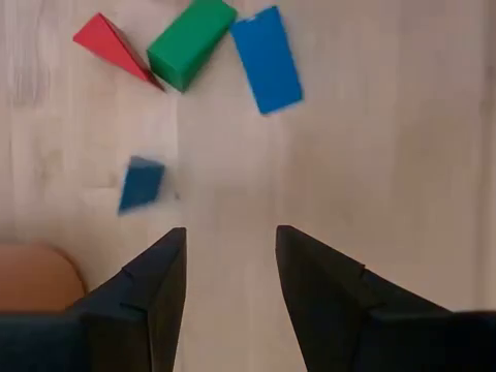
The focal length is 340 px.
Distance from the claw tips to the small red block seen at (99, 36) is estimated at 17.6 cm.
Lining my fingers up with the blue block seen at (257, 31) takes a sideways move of 2.4 cm to the right.
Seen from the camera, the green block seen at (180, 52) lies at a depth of 21.3 cm.
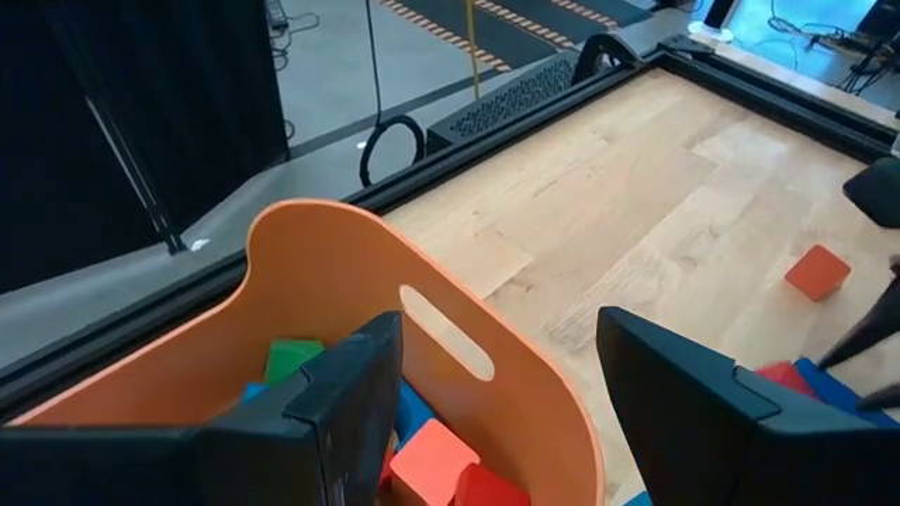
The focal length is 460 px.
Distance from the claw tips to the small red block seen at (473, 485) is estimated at 10.5 cm.
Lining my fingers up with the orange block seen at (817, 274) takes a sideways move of 28.1 cm to the right.
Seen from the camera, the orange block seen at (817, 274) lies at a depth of 36.2 cm.
